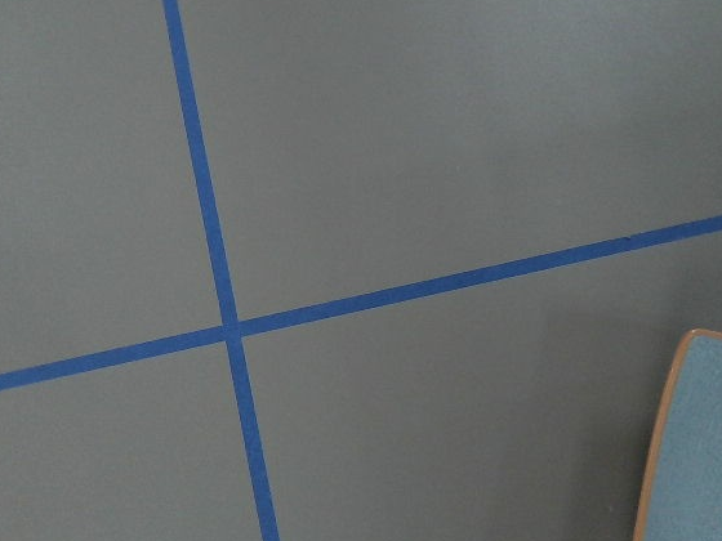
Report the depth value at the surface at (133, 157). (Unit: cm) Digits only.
39.5
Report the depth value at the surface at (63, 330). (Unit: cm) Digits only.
37.8
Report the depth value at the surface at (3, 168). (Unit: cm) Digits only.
39.0
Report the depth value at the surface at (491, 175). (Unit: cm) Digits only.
40.5
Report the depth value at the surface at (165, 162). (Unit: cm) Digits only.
39.6
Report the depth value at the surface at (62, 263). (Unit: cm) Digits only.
38.4
